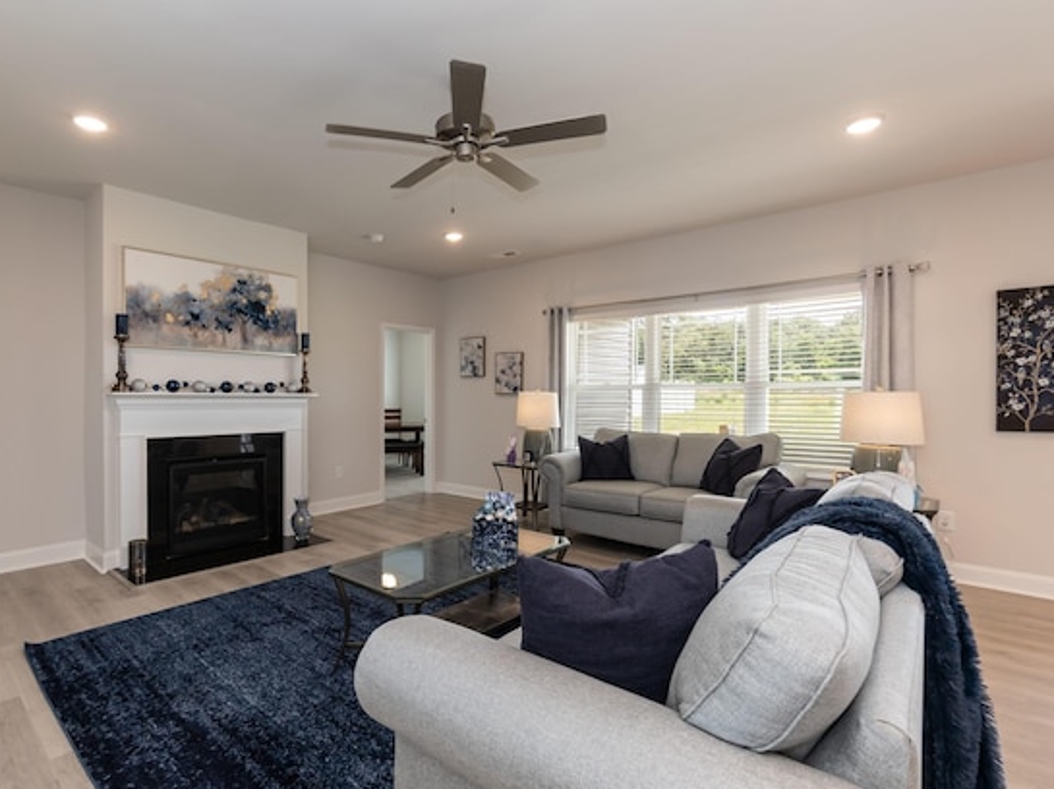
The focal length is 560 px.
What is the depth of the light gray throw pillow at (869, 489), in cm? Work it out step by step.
Endpoints: (827, 490), (916, 498)
Physical size: about 32.8 cm
Size in the image = sqrt((916 - 827)^2 + (498 - 490)^2) = 89 px
Depth = focal length * physical size / size in the image = 560 * 32.8 / 89 = 206.4 cm
